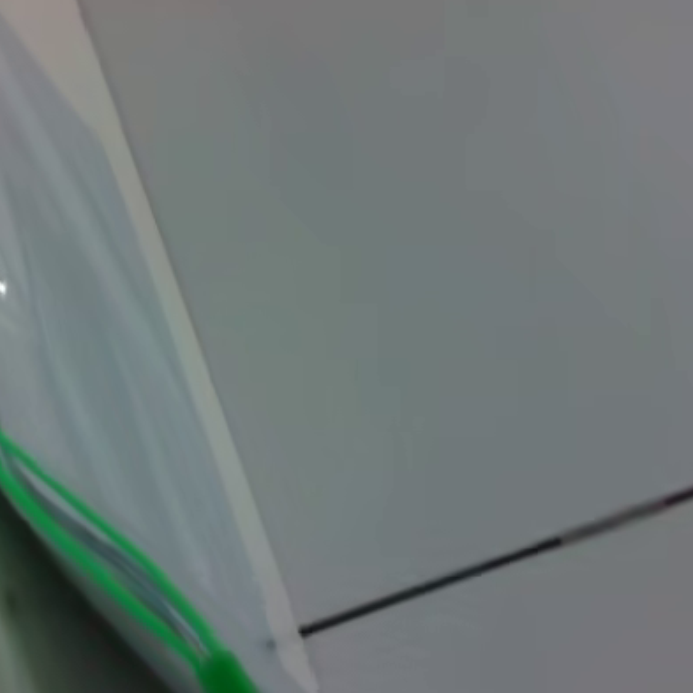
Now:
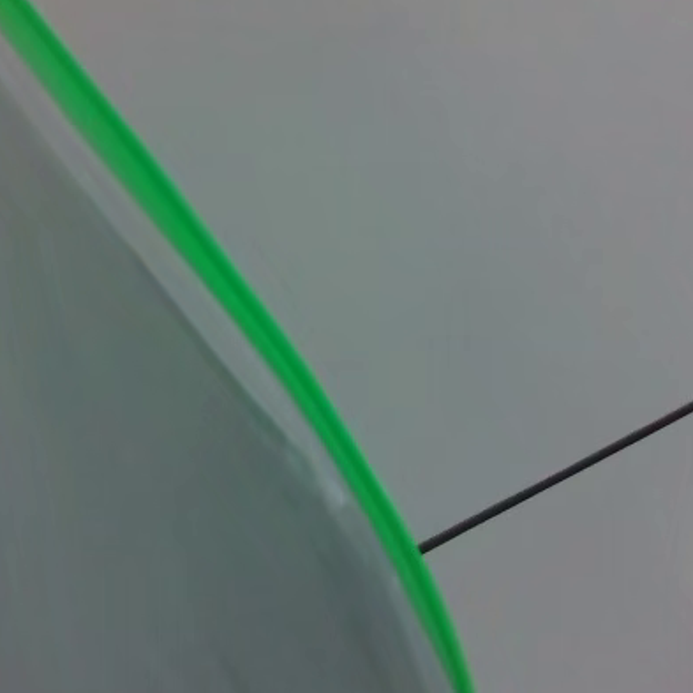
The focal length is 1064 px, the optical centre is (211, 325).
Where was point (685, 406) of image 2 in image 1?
out of view
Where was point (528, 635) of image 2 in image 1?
out of view
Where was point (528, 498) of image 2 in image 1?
out of view
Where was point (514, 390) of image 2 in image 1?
out of view
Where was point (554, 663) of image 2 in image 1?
out of view
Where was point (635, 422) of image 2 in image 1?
out of view
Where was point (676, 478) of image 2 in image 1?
out of view
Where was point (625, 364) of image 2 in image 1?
out of view
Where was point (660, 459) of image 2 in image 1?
out of view
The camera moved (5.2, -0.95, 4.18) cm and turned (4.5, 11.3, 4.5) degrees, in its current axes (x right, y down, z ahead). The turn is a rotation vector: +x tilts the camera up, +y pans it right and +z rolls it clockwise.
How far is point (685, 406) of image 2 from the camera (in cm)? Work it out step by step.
In image 1: out of view, so can't triangulate
Depth by eye ≈ 40.9 cm
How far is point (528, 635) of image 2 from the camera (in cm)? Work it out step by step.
In image 1: out of view, so can't triangulate
Depth by eye ≈ 39.1 cm
